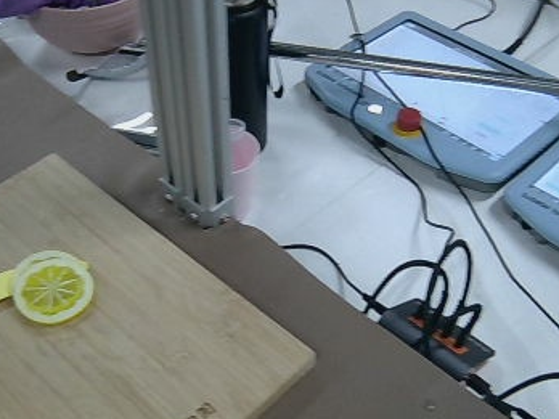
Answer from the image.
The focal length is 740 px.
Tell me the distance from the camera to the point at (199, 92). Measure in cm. 54.9
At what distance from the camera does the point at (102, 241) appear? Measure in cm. 61.7
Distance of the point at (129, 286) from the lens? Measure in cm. 58.2
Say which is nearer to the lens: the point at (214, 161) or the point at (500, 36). point at (214, 161)
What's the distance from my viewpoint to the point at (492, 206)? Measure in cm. 81.6
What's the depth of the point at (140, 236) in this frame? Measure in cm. 62.0
